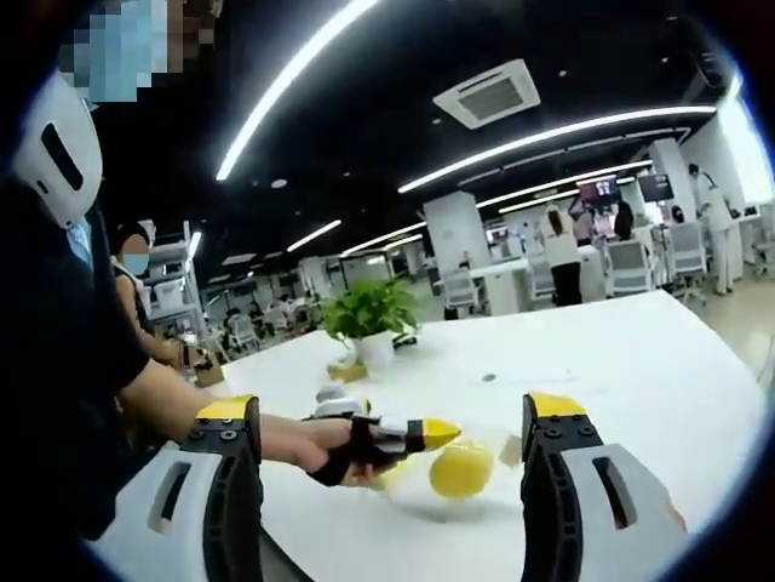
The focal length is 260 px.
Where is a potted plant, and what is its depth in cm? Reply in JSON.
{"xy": [372, 312], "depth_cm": 86.6}
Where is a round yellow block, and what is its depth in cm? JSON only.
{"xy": [461, 472], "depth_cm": 22.6}
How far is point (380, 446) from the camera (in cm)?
25.9
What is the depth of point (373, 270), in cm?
582.5
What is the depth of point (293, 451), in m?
0.226
